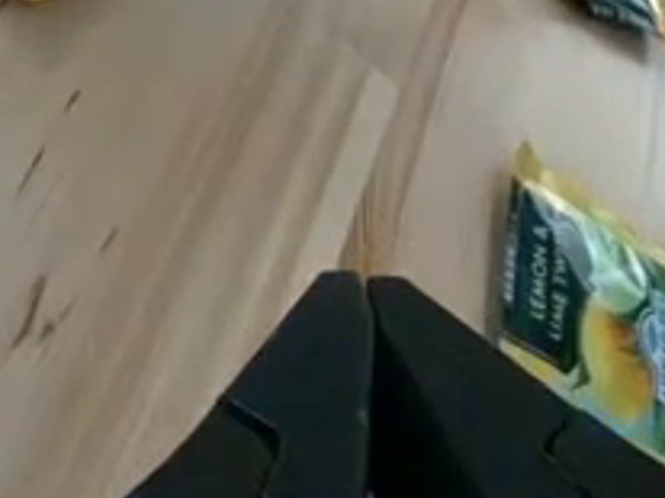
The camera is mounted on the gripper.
depth to the surface at column 335, row 69:
0.237 m
the surface at column 396, row 297 distance from lens:
0.101 m
distance from camera to the surface at column 422, row 403:
0.080 m
